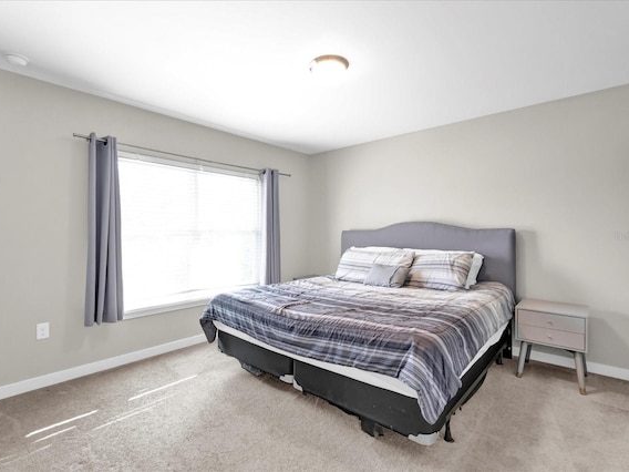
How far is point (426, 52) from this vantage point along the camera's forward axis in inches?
88.1

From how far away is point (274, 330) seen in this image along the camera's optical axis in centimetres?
227

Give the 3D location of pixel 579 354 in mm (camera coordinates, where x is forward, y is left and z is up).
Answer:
(2519, -1997, -890)

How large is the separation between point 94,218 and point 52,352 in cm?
112

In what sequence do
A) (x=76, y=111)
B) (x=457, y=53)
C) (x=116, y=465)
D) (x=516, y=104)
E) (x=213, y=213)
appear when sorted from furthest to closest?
1. (x=213, y=213)
2. (x=516, y=104)
3. (x=76, y=111)
4. (x=457, y=53)
5. (x=116, y=465)

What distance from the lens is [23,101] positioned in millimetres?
2382

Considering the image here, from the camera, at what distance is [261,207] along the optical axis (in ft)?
13.9

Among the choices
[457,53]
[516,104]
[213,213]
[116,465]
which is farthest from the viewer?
[213,213]

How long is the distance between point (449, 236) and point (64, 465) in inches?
141

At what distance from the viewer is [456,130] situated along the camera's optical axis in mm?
3603

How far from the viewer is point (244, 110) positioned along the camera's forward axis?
10.5 ft

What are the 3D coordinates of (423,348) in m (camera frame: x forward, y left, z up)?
(1.65, -0.55, -0.57)

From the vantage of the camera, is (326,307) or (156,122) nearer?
(326,307)

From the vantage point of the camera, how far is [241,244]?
13.3 feet

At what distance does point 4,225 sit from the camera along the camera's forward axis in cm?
229

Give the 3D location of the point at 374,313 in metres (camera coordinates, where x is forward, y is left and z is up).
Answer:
(2.20, -0.40, -0.52)

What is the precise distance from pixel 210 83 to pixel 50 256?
1909 millimetres

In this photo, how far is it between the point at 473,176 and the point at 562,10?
1.80m

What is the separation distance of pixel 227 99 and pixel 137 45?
3.04ft

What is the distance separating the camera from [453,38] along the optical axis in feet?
6.82

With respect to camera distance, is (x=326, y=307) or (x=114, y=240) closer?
(x=326, y=307)

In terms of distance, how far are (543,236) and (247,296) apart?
2.78m
